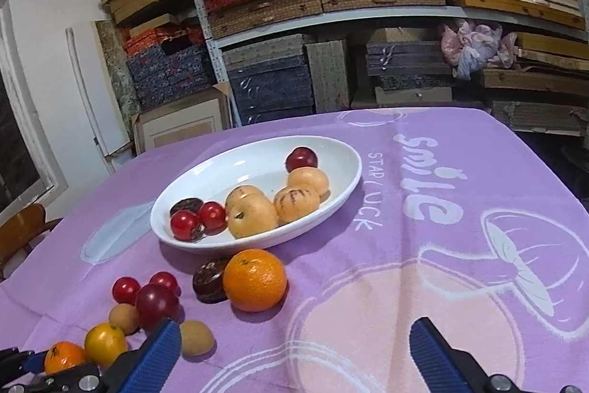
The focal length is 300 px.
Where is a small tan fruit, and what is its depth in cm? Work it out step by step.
Location: (294, 203)
Opposite edges: (276, 210), (316, 192)
Apparent size = √((316 − 276)² + (210 − 192)²) = 44 px
Physical size ≈ 4.0 cm
Distance = focal length × physical size ÷ apparent size = 300 × 4.0 ÷ 44 = 27.3 cm
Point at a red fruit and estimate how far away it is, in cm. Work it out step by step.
Location: (303, 157)
Opposite edges: (285, 161), (316, 155)
Apparent size = √((316 − 285)² + (161 − 155)²) = 32 px
Physical size ≈ 3.7 cm
Distance = focal length × physical size ÷ apparent size = 300 × 3.7 ÷ 32 = 34.7 cm
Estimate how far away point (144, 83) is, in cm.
139.0
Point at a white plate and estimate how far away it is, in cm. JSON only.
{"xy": [257, 164], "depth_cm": 42.4}
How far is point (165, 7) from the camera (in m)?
1.182
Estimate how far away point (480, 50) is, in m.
0.818
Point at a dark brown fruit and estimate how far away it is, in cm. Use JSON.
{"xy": [207, 279], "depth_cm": 23.2}
